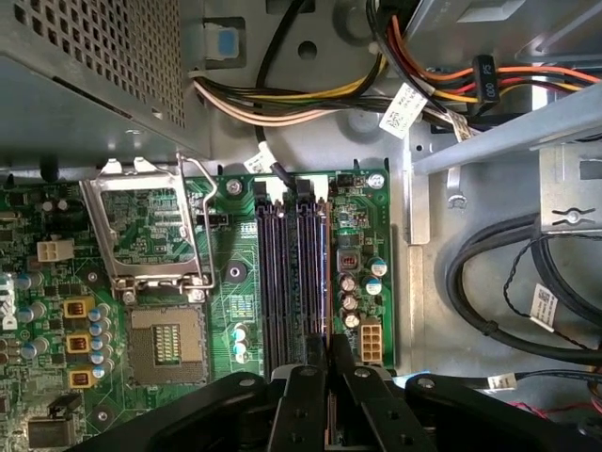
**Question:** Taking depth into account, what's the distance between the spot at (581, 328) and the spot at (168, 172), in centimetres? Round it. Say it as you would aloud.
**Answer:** twenty-three centimetres

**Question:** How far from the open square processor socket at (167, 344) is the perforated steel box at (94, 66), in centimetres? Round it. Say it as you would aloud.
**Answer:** fourteen centimetres

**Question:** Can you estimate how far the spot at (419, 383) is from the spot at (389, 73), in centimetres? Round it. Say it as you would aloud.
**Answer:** fifteen centimetres

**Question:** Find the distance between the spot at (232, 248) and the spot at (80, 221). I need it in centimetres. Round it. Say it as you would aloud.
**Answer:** eight centimetres

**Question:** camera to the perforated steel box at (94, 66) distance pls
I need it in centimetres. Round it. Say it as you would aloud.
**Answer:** nine centimetres

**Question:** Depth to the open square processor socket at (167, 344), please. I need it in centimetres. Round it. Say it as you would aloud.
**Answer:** nineteen centimetres

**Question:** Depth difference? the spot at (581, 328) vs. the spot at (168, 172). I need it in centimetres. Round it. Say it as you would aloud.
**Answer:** four centimetres

